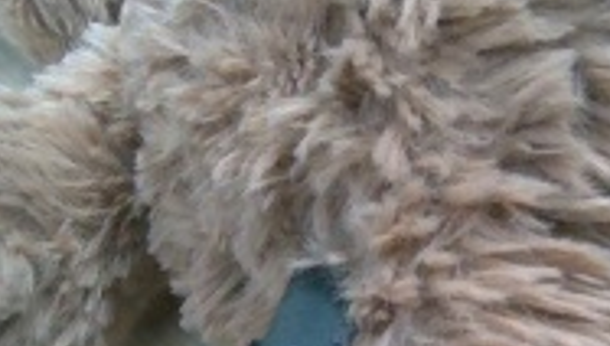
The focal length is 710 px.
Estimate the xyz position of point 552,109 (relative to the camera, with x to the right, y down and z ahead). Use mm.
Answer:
(27, -7, 77)

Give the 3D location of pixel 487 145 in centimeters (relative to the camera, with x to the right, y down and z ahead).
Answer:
(2.1, -0.3, 7.8)

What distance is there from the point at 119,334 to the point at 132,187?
1.41 inches

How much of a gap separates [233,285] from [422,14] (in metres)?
0.043

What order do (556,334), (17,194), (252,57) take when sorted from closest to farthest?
(556,334), (252,57), (17,194)

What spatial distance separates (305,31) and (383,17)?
0.034 ft

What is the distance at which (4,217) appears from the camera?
12.2 cm

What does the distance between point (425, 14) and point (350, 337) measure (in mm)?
37

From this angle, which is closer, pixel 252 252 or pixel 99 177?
pixel 252 252

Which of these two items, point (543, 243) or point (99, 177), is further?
point (99, 177)

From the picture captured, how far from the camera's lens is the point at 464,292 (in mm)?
73

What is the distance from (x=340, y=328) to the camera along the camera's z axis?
77mm

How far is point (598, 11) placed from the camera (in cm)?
7.8

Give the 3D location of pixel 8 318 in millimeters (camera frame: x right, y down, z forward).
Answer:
(-48, 24, 124)

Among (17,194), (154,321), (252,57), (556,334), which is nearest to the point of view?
(556,334)

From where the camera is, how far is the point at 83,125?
0.462 feet

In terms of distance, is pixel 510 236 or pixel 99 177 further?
pixel 99 177

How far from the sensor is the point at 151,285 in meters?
0.164

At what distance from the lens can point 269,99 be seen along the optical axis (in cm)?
9.1

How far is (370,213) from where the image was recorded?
8.0 cm

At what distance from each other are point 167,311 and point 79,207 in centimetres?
5.0

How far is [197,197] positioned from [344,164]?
0.083ft

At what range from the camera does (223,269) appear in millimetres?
98
